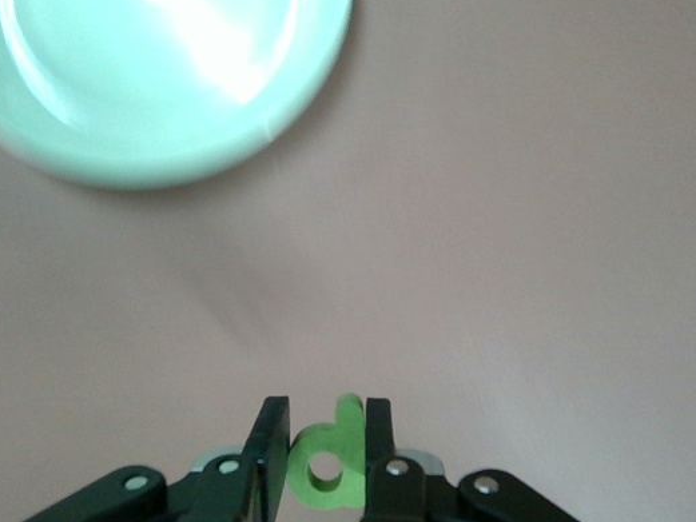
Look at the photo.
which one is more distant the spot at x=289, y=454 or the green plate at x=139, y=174 The green plate at x=139, y=174
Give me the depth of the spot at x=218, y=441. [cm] 25.5cm
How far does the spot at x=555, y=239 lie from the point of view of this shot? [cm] 26.1cm
